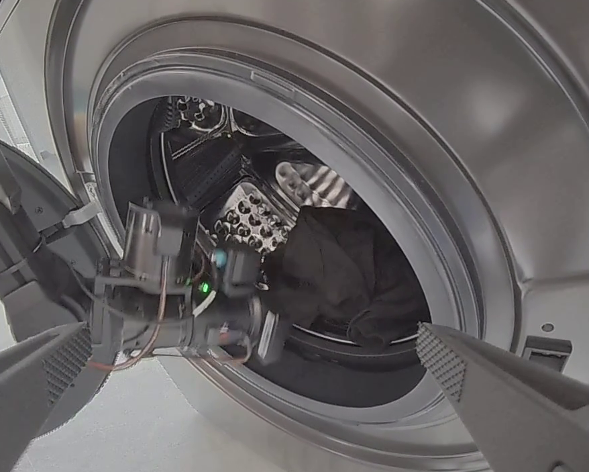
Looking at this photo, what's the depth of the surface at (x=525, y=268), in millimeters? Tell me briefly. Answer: Somewhere near 129 mm.
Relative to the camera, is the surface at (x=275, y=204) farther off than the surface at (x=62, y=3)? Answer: Yes.
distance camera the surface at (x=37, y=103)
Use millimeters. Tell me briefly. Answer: 270 mm.
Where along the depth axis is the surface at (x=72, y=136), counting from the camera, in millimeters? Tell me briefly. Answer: Roughly 274 mm from the viewpoint.
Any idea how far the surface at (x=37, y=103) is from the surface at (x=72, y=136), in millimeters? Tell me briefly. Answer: Somewhere around 60 mm.
